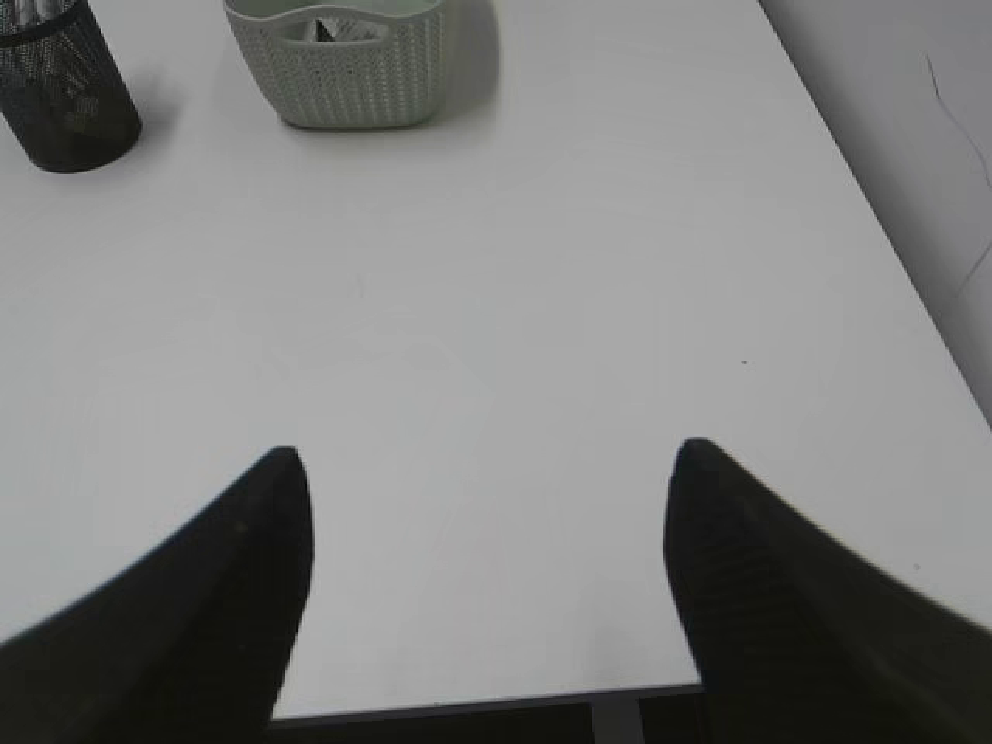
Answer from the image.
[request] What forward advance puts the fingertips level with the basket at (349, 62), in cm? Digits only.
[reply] 40.9
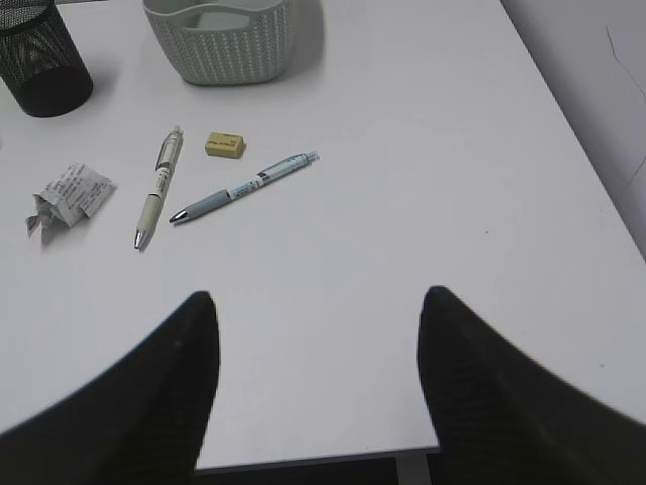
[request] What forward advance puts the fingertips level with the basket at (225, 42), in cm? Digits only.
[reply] 41.2
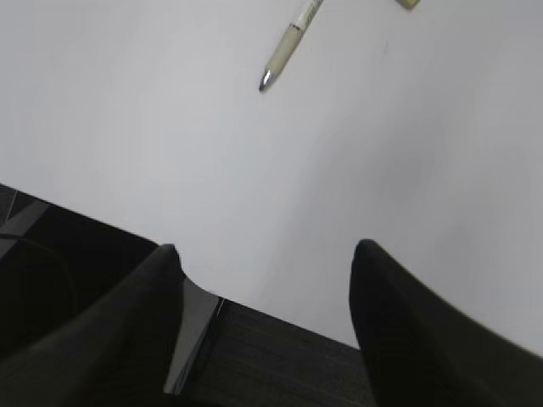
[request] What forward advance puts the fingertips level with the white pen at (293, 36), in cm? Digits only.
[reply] 22.2
